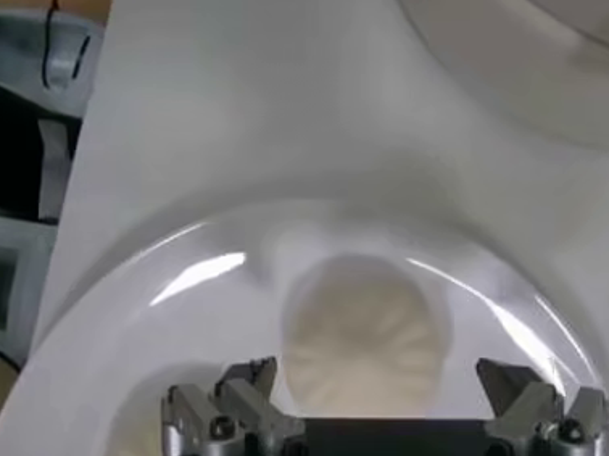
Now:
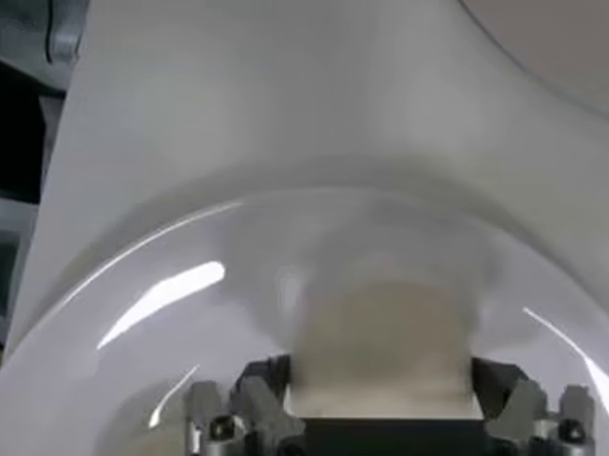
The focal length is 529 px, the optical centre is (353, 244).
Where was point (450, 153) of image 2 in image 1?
[419, 169]
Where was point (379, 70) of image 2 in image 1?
[356, 97]
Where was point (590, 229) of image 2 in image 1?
[542, 234]
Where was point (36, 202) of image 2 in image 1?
[36, 219]
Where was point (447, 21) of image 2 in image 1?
[415, 54]
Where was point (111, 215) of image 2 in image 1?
[120, 226]
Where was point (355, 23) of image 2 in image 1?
[334, 56]
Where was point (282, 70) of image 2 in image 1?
[271, 98]
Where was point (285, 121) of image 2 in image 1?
[274, 143]
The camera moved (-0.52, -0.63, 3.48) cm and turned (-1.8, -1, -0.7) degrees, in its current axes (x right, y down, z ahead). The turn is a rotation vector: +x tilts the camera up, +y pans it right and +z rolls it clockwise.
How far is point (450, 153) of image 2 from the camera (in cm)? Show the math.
Match in image 1: (419, 169)
Lens distortion: small
Corrected for the turn = (419, 169) rotated by (1.8, 1, 0.7) degrees = (430, 153)
Shift in x = 430 - 450 = -20 px
Pixels from centre = 430 - 353 = 77 px
Depth = (focal length × move right - pixels from centre × move ahead) / shift = (529 × (-0.52) - 77 × 3.48) / (-20) = (-275.08 - 267.96) / (-20) = -543.04 / (-20) = 27.2 cm
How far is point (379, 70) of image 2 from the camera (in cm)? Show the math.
Match in image 1: (356, 97)
Lens distortion: small
Corrected for the turn = (356, 97) rotated by (1.8, 1, 0.7) degrees = (367, 79)
Shift in x = 367 - 379 = -12 px
Pixels from centre = 367 - 353 = 14 px
Depth = (focal length × move right - pixels from centre × move ahead) / shift = (529 × (-0.52) - 14 × 3.48) / (-12) = (-275.08 - 48.72) / (-12) = -323.8 / (-12) = 27.0 cm
